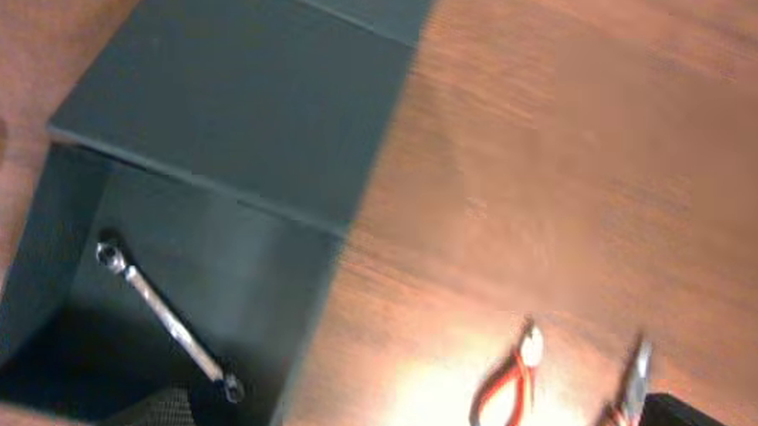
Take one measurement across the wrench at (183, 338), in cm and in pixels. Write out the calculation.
Actual size ≈ 17.1 cm
Edges: (99, 241), (238, 401)
Size in the image = √((238 − 99)² + (401 − 241)²) = 212 px
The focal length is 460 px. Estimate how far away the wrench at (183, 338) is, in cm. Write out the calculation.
Distance from the camera = focal length × actual size ÷ size in the image = 460 × 17.1 ÷ 212 = 37.1 cm
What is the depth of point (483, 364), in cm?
41.8
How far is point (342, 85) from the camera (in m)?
0.357
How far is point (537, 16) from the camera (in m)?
0.402
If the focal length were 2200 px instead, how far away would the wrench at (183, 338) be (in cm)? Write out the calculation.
Distance from the camera = focal length × actual size ÷ size in the image = 2200 × 17.1 ÷ 212 = 177.5 cm
